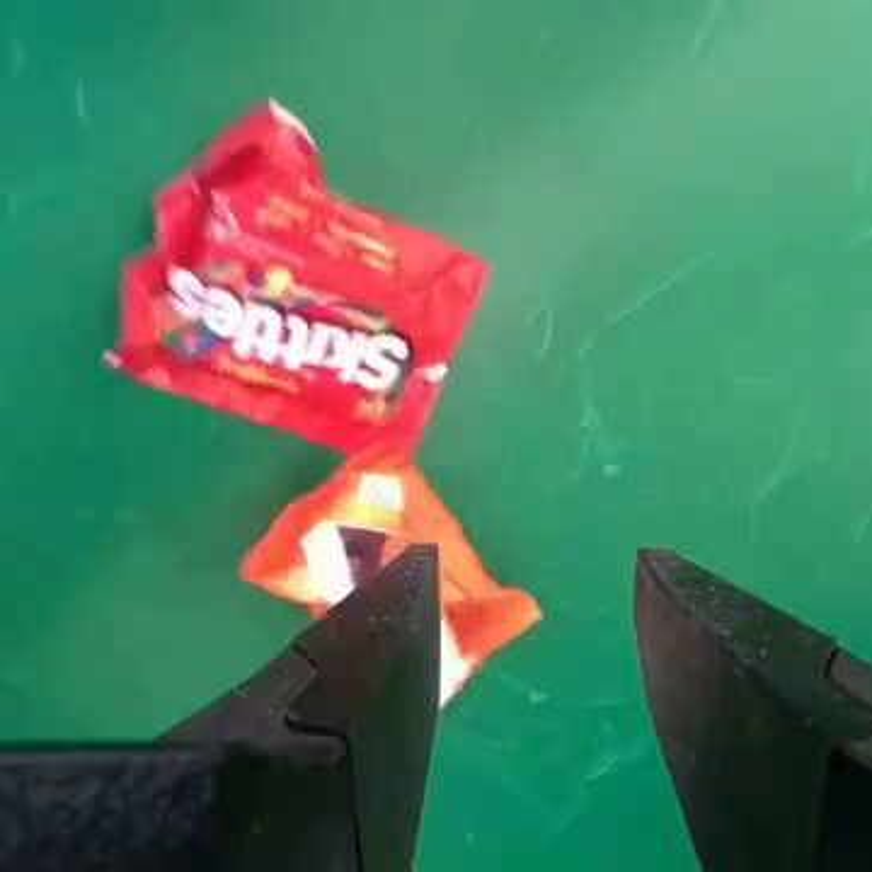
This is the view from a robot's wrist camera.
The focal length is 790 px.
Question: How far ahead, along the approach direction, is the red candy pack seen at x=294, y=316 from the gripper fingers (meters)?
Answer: Around 0.088m.

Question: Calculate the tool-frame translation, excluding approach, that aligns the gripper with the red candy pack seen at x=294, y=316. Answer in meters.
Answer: Left 0.052m; up 0.020m.

